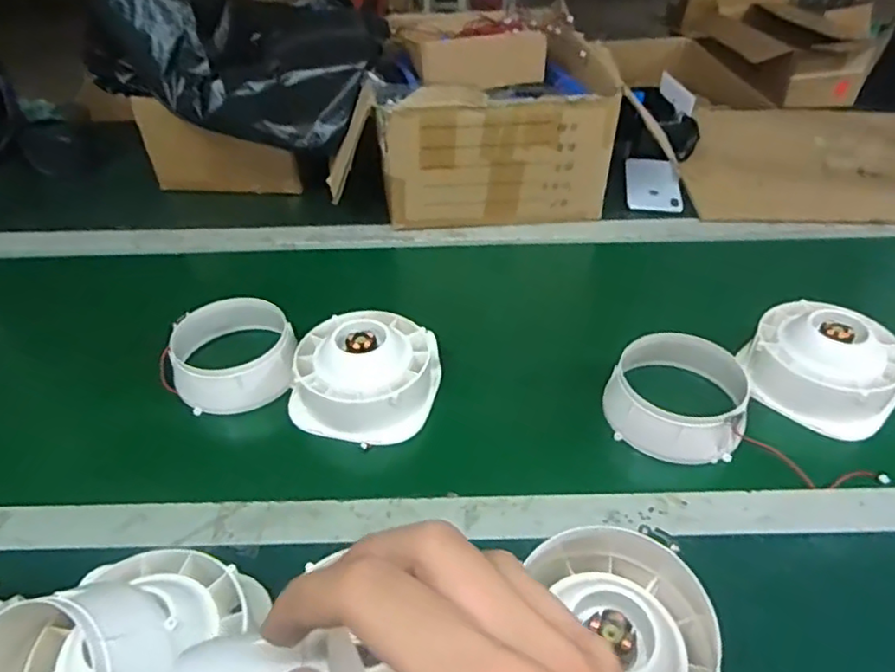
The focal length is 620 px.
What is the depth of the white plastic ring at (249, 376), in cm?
63.7
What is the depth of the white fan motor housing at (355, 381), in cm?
60.6
